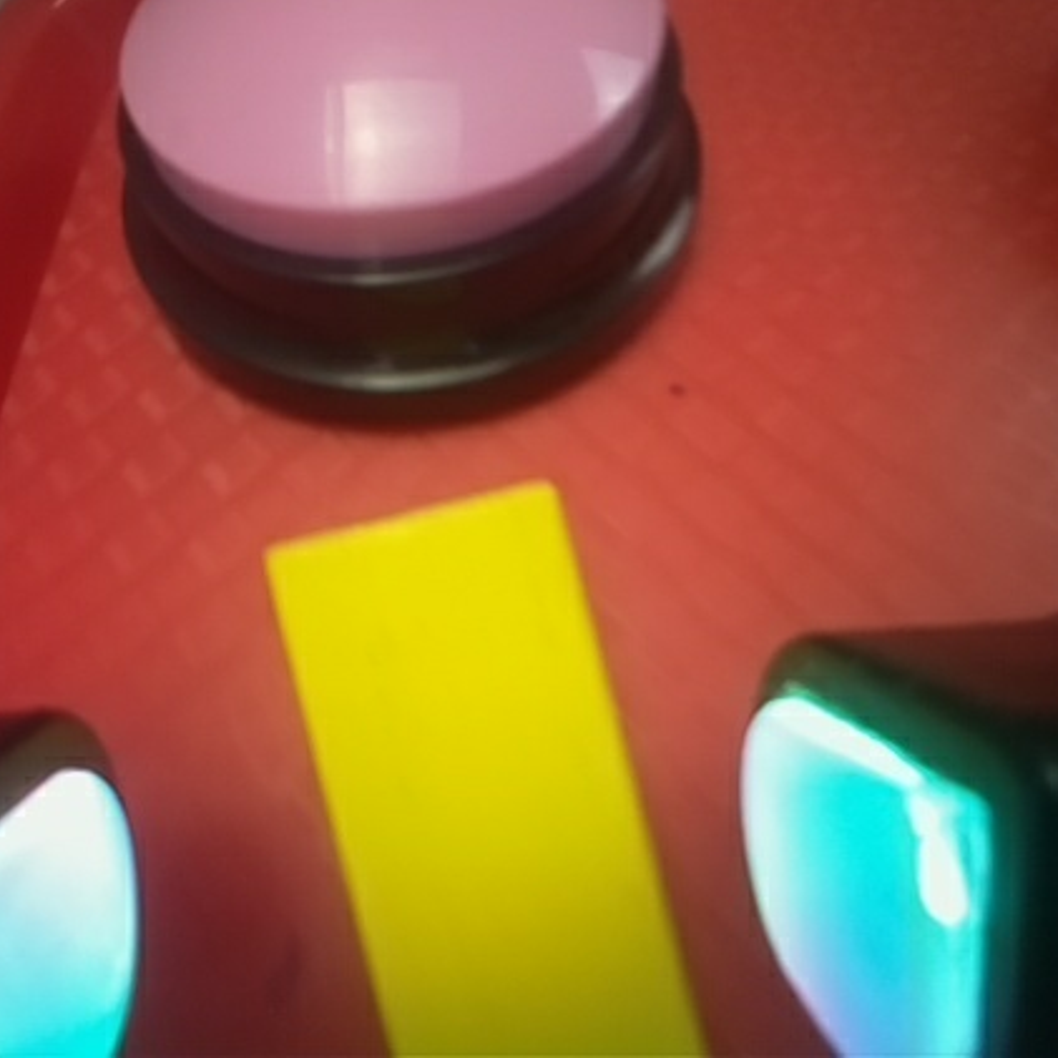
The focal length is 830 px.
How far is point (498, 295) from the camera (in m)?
0.10
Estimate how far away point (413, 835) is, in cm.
8.0
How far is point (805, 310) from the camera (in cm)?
12.1
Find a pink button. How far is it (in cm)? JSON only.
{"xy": [395, 64], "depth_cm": 9.7}
